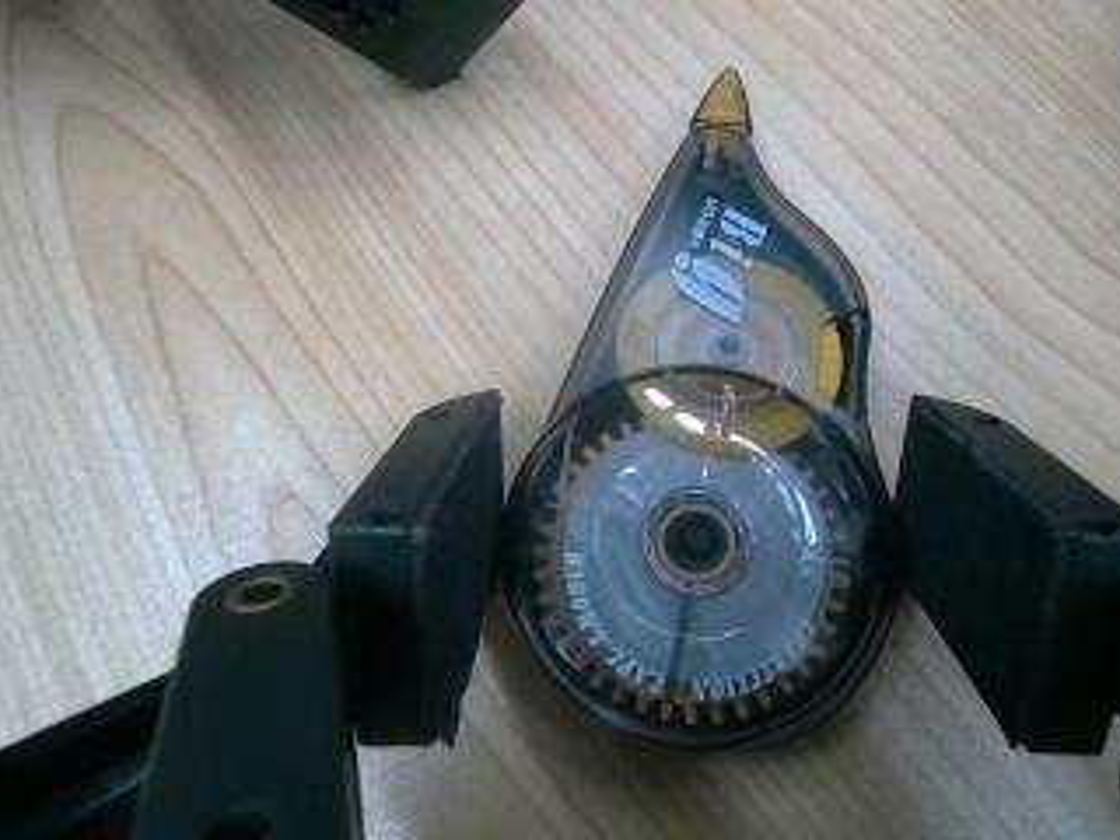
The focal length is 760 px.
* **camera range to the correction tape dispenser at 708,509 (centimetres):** 8.2
